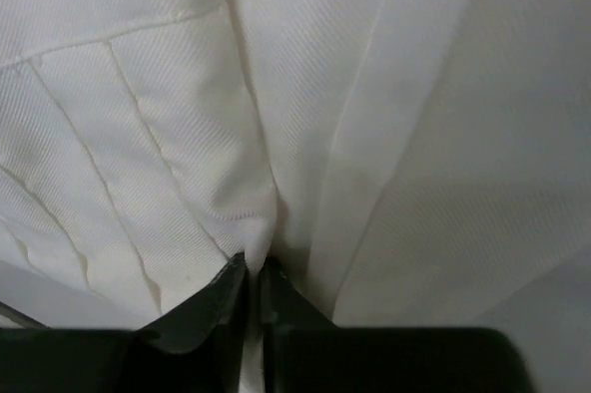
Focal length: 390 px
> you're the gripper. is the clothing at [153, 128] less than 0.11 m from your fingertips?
yes
